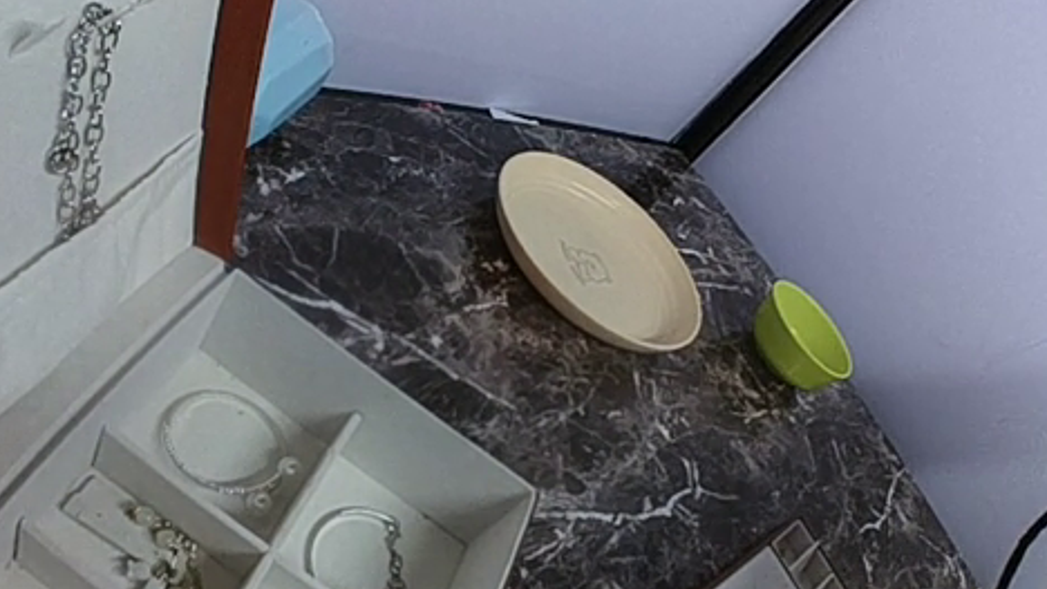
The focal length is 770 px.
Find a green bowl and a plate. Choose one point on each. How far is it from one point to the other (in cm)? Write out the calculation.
Green bowl: at (781, 343), depth ≈ 66.7 cm
Plate: at (598, 258), depth ≈ 61.7 cm
Gap in the image plane ≈ 18.5 cm
Depth gap = 66.7 - 61.7 = 5.0 cm
Total distance = √(gap in the image plane² + depth gap²) = √(18.5² + 5.0²) = 19.2 cm
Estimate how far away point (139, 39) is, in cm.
20.3
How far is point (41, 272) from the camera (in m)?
0.20
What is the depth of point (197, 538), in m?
0.28
